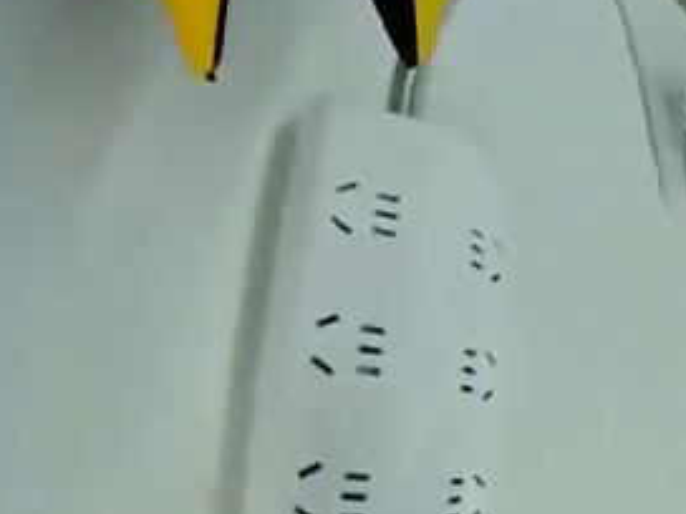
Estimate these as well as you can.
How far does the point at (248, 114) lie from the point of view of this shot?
7.7 inches

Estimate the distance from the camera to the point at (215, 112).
7.5 inches

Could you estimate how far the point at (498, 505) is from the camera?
8.2 inches

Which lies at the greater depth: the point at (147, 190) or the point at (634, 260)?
the point at (634, 260)

